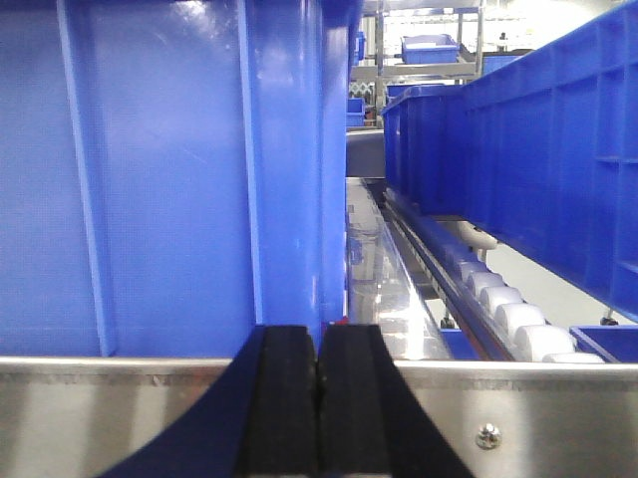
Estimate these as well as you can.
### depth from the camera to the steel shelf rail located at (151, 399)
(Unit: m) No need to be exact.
The estimated depth of the steel shelf rail located at (151, 399) from the camera is 0.21 m.

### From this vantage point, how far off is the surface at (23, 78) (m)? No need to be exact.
The range from the camera to the surface at (23, 78) is 0.20 m.

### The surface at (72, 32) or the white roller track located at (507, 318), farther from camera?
In terms of distance to the camera, between the surface at (72, 32) and the white roller track located at (507, 318) the larger belongs to the white roller track located at (507, 318).

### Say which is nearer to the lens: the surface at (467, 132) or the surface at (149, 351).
Of the surface at (149, 351) and the surface at (467, 132), the one nearer the lens is the surface at (149, 351).

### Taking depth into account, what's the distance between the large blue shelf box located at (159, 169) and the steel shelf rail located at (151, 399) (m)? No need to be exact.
The steel shelf rail located at (151, 399) lies at a distance from the large blue shelf box located at (159, 169) of about 0.10 m.

